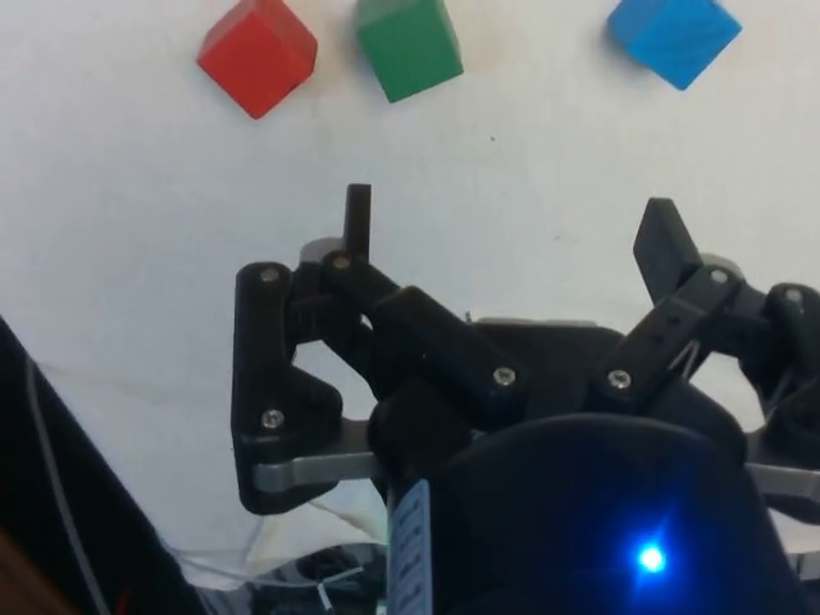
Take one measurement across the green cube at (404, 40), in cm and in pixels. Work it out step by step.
Physical size ~ 5.4 cm
Edge pixels: (364, 56), (452, 23)
Size in pixels = sqrt((452 - 364)**2 + (56 - 23)**2) = 94 px
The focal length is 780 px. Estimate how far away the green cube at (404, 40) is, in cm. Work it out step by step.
Distance = focal length * physical size / size in pixels = 780 * 5.4 / 94 = 44.8 cm
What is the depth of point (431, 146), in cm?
55.2
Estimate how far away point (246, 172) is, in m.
0.56
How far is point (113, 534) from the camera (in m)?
1.09
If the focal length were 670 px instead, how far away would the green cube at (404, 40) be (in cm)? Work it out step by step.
Distance = focal length * physical size / size in pixels = 670 * 5.4 / 94 = 38.5 cm
